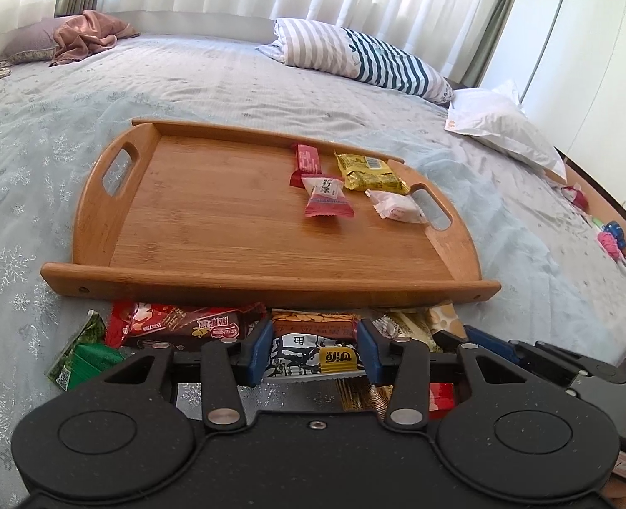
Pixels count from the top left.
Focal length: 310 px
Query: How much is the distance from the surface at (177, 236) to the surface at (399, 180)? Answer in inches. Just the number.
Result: 10.6
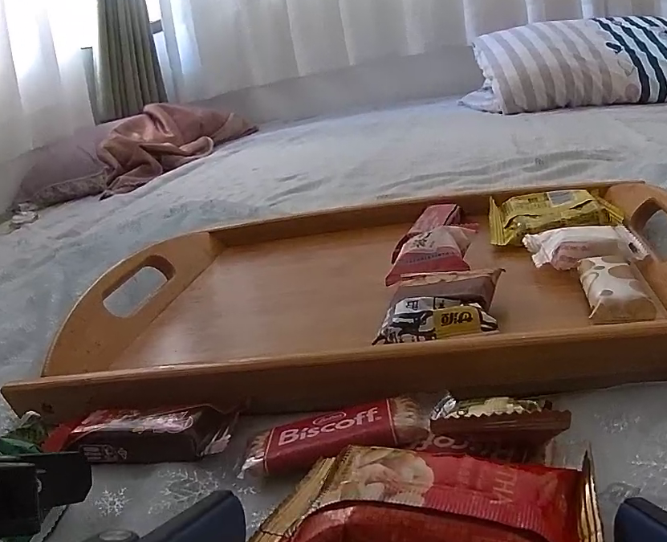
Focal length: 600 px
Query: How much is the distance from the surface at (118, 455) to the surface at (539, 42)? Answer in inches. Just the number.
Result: 50.8
